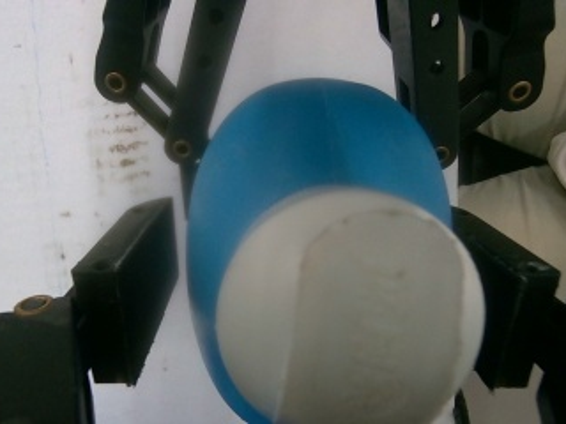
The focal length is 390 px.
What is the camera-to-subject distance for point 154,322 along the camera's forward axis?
0.107 metres

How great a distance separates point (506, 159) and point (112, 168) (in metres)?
0.475

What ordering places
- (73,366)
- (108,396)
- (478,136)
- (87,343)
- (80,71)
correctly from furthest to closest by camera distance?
(478,136)
(108,396)
(80,71)
(87,343)
(73,366)

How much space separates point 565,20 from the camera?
1.317 feet

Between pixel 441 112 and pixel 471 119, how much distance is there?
1.2 centimetres

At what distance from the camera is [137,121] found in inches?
10.62

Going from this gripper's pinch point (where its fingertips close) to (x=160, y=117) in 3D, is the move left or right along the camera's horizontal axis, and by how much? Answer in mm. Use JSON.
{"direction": "left", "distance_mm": 30}

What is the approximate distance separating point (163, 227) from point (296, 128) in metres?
0.071

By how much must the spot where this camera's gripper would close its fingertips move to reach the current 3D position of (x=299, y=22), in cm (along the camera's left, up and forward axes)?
(-1.0, 14.1, 15.5)

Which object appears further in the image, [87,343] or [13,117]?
[13,117]

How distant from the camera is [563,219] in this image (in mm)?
412

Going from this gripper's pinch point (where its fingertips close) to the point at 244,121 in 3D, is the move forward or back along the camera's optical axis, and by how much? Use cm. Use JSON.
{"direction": "back", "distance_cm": 4.3}

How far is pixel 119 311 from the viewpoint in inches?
3.35

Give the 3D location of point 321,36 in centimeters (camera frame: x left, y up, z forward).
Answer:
(-2.6, 12.3, 27.1)

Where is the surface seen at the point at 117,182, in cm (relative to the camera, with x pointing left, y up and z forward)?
(12.1, 2.1, 27.3)

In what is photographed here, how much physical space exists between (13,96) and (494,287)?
12.49 inches

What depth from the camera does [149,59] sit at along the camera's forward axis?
0.249ft

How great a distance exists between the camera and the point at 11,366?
6.4cm

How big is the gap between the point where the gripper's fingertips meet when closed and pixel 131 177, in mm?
198

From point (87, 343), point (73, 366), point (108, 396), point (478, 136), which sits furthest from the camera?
point (478, 136)

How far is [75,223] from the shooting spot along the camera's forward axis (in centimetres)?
27.4

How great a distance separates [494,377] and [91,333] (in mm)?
95

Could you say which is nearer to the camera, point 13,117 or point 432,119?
point 432,119

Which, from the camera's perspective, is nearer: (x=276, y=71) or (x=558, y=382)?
(x=558, y=382)

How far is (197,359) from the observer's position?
28.8 cm

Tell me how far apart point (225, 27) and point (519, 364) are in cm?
9.8

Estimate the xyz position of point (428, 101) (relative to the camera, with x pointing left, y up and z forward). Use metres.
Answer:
(-0.029, 0.022, 0.079)
